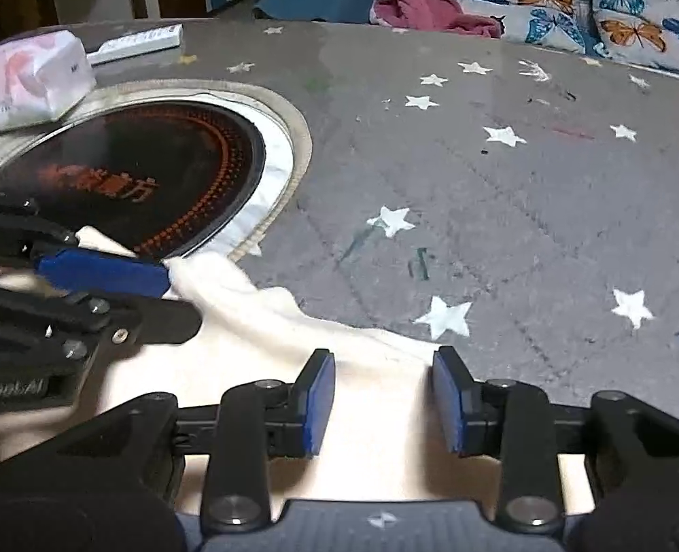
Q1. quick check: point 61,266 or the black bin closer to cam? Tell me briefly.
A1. I don't see a black bin.

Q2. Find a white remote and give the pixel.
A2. 138,42

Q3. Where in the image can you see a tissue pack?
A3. 22,90

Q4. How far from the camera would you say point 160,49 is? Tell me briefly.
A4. About 490 millimeters.

